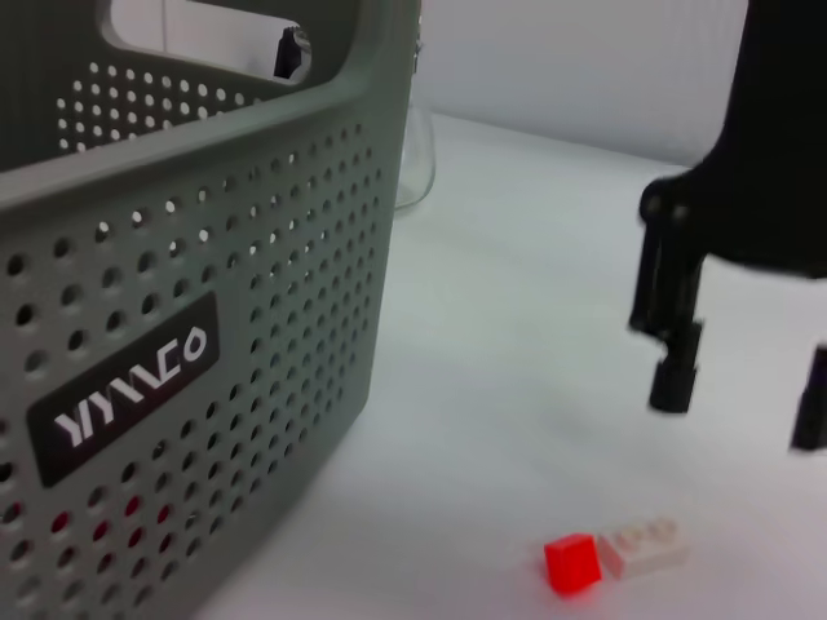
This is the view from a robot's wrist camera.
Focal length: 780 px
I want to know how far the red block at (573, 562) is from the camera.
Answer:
27.4 cm
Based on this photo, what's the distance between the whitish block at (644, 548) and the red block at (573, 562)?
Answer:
3.1 cm
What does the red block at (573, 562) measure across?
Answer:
1.8 cm
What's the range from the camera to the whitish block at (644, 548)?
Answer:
28.6 cm
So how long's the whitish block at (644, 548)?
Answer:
3.3 cm
